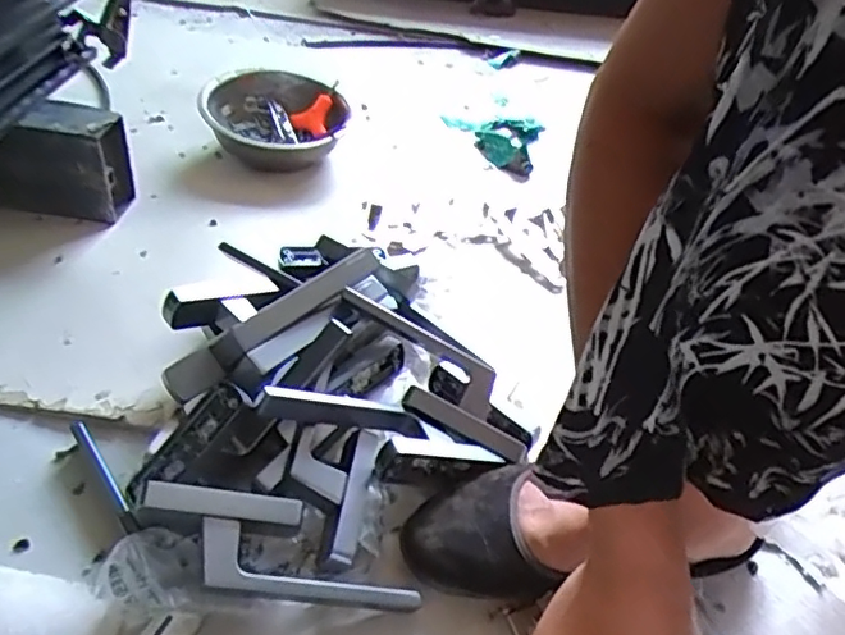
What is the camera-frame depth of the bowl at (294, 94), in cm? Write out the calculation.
Opposite edges: (199, 112), (351, 112)
Real size parallel to the image plane ≈ 19.0 cm
Apparent size = 351 − 199 = 152 px
Focal length ≈ 720 px
Distance = focal length × real size / apparent size = 720 × 19.0 / 152 = 90.0 cm
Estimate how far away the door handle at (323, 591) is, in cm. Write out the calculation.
Opposite edges: (203, 558), (419, 594)
Real size parallel to the image plane ≈ 13.5 cm
Apparent size = √((419 − 203)² + (594 − 558)²) = 219 px
Distance = focal length × real size / apparent size = 720 × 13.5 / 219 = 44.4 cm
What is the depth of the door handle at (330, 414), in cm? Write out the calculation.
Opposite edges: (257, 402), (420, 424)
Real size parallel to the image plane ≈ 11.7 cm
Apparent size = √((420 − 257)² + (424 − 402)²) = 164 px
Distance = focal length × real size / apparent size = 720 × 11.7 / 164 = 51.4 cm
